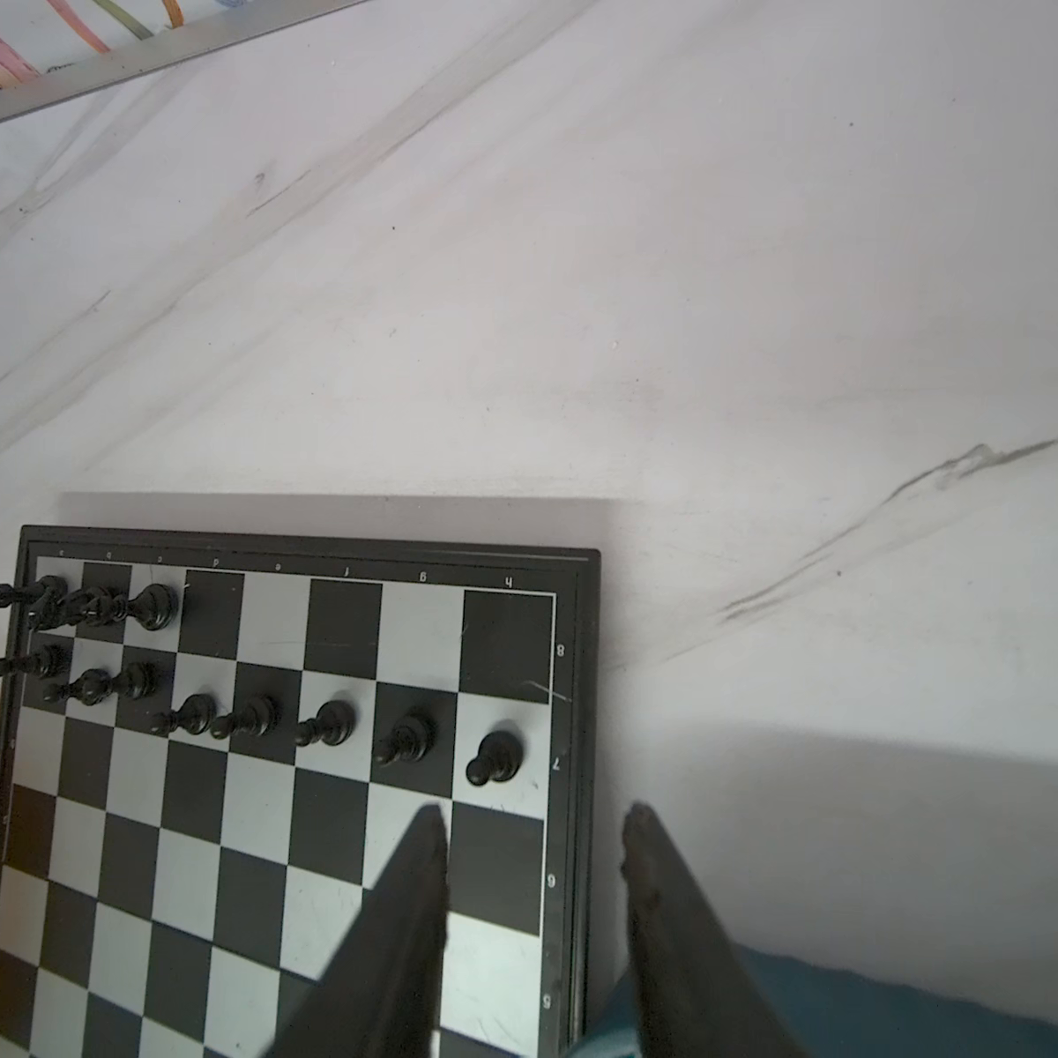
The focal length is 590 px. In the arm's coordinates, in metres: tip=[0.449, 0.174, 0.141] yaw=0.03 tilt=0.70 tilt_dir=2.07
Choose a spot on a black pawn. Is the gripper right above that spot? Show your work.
Black pawn: at (495, 765)
Spot straight below the gripper: (651, 702)
Error right in the image ≈ -0.045 m
Error up in the image ≈ -0.015 m
Image right, in the arm's axes = (cos(yaw), sin(yaw)) = (cos(0.03), sin(0.03)) = (1.000, 0.030)
Image up, in the arm's axes = (-sin(yaw), cos(yaw)) = (-0.030, 1.000)
Move = error right · image right + error up · image up = -0.045 · (1.000, 0.030) + (-0.015) · (-0.030, 1.000) = (-0.045, -0.016) m
Target = tip + move = (0.449, 0.174) + (-0.045, -0.016) = (0.404, 0.158) m
Length of the move = √((-0.045)² + (-0.016)²) = 0.048 m
Lined up (within 0.02 m)? 0.048 ≥ 0.02, so no
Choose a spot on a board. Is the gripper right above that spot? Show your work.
Board: at (183, 857)
Spot straight below the gripper: (651, 702)
Error right in the image ≈ -0.199 m
Error up in the image ≈ -0.067 m
Image right, in the arm's axes = (cos(yaw), sin(yaw)) = (cos(0.03), sin(0.03)) = (1.000, 0.030)
Image up, in the arm's axes = (-sin(yaw), cos(yaw)) = (-0.030, 1.000)
Move = error right · image right + error up · image up = -0.199 · (1.000, 0.030) + (-0.067) · (-0.030, 1.000) = (-0.197, -0.073) m
Target = tip + move = (0.449, 0.174) + (-0.197, -0.073) = (0.252, 0.101) m
Length of the move = √((-0.197)² + (-0.073)²) = 0.210 m
Lined up (within 0.02 m)? 0.210 ≥ 0.02, so no
